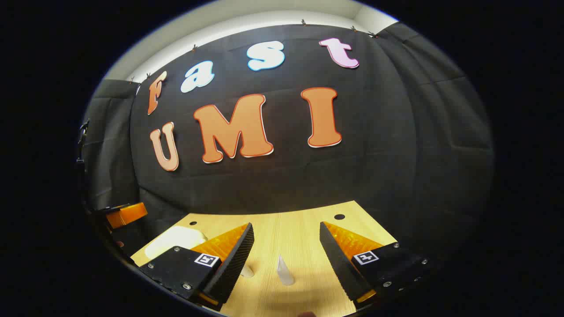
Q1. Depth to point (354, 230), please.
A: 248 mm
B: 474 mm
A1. B

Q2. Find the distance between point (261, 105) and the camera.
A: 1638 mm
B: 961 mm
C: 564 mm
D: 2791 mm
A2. C

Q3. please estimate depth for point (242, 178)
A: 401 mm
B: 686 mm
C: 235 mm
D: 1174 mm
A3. B

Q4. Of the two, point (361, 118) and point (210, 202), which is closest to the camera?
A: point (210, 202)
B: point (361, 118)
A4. B

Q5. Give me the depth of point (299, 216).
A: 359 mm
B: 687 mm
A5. B

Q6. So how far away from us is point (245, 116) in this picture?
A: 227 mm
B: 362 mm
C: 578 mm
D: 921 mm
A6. C

